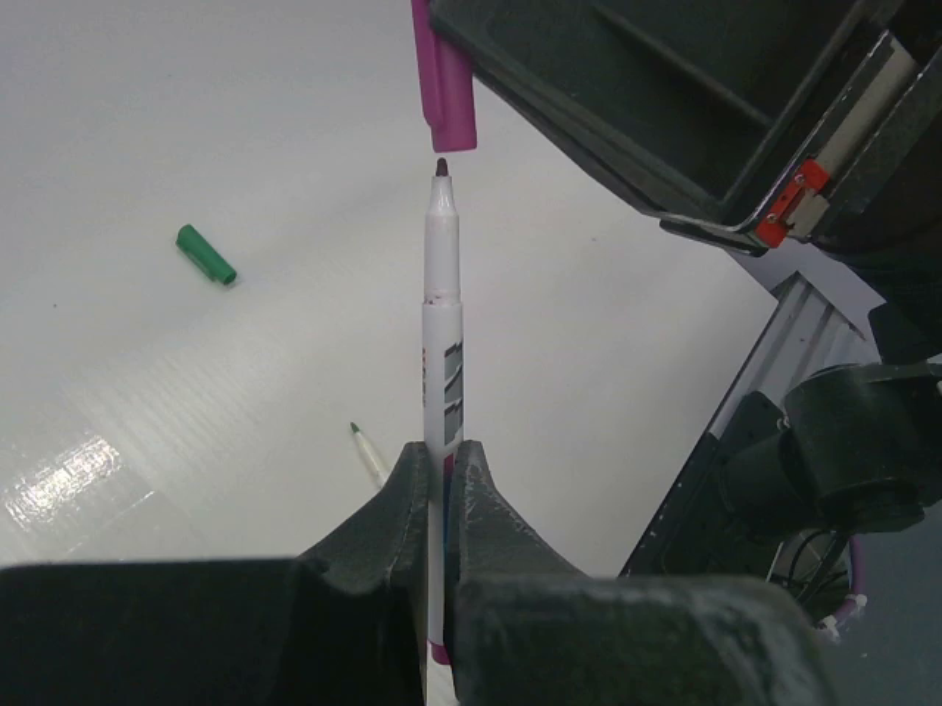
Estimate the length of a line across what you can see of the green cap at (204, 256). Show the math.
Real span: about 4.4 cm
Endpoints: (179, 231), (231, 283)
Span in pixels = sqrt((231 - 179)^2 + (283 - 231)^2) = 74 px
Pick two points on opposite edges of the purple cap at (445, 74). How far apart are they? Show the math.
Real span: about 1.2 cm
Endpoints: (420, 77), (471, 72)
Span in pixels = sqrt((471 - 420)^2 + (77 - 72)^2) = 51 px
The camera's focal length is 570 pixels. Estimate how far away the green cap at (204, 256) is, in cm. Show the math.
Depth = focal length * real span / span in pixels = 570 * 4.4 / 74 = 33.9 cm
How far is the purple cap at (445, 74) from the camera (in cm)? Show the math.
Depth = focal length * real span / span in pixels = 570 * 1.2 / 51 = 13.4 cm
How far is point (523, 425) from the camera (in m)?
0.38
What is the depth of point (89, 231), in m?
0.32
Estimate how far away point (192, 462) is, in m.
0.29
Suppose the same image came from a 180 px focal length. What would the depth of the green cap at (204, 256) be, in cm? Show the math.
Depth = focal length * real span / span in pixels = 180 * 4.4 / 74 = 10.7 cm
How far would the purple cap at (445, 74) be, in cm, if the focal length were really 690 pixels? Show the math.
Depth = focal length * real span / span in pixels = 690 * 1.2 / 51 = 16.2 cm
